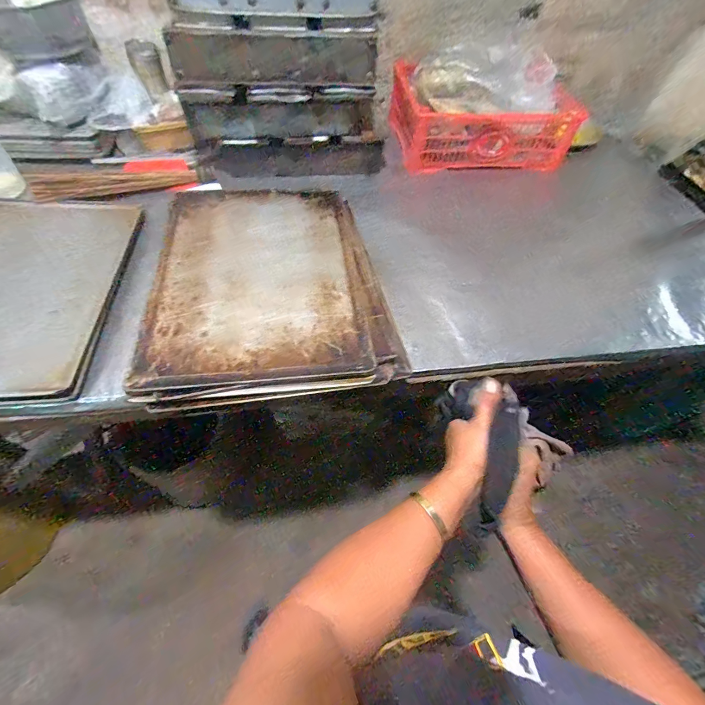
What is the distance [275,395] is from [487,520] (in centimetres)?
29.5

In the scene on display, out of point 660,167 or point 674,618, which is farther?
point 674,618

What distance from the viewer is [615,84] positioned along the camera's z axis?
3.665 ft

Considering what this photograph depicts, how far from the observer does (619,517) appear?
130.6 centimetres

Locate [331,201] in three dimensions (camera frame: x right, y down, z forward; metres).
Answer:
(-0.042, -0.299, 0.692)

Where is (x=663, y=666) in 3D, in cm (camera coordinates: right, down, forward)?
(27.2, 27.4, 30.5)

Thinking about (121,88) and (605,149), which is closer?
(121,88)

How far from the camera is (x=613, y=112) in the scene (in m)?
1.18

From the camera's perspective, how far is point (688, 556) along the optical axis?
114.9 cm

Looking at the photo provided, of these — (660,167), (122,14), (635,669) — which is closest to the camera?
(635,669)

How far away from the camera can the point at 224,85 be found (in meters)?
0.69

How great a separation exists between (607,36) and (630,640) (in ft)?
4.92

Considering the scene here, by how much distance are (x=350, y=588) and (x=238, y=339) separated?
341mm

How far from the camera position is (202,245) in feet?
1.99

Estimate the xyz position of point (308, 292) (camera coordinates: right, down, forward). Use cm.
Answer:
(-7.2, -9.8, 56.7)

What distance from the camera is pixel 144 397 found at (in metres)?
0.45

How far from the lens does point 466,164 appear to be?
36.55 inches

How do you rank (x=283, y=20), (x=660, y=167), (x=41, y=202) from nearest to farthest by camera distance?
(x=283, y=20), (x=41, y=202), (x=660, y=167)

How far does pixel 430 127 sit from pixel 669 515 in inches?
58.77

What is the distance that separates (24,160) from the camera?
29.38 inches

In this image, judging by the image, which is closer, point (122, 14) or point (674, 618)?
point (122, 14)

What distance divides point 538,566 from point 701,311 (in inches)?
27.01

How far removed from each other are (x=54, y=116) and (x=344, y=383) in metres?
0.84
